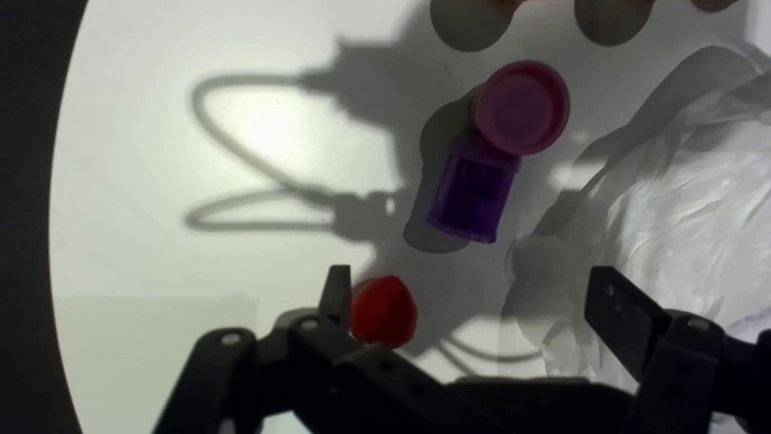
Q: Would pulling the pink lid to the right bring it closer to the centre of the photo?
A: no
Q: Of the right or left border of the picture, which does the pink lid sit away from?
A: left
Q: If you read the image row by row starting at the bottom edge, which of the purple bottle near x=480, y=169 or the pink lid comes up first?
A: the purple bottle
